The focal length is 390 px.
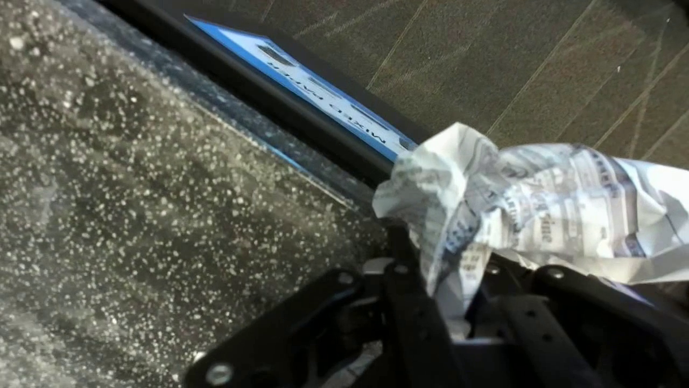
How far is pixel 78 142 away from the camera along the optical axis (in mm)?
176

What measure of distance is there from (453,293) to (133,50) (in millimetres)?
157

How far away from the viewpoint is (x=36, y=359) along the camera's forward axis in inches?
8.72

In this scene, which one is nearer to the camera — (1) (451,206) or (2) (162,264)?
(1) (451,206)

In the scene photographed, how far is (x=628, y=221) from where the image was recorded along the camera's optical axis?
133mm

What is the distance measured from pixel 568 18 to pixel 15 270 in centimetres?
103.4

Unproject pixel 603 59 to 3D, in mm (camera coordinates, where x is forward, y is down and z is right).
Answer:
(889, -309, 580)

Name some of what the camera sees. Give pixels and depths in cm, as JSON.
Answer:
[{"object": "printed wad", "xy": [560, 199], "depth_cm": 13.2}]

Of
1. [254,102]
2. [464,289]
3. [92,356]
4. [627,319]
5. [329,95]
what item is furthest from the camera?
[329,95]

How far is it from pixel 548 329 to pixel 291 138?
0.125 m

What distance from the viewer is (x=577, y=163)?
0.137 metres

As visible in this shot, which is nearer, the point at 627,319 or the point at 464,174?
the point at 627,319

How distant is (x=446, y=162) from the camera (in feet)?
0.461

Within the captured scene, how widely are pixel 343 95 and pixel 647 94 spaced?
0.784 m

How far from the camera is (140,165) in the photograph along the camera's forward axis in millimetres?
175

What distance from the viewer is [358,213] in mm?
168

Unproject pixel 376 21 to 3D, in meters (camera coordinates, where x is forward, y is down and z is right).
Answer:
(0.924, -0.410, 0.072)

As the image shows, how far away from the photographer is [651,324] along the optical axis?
0.325 feet
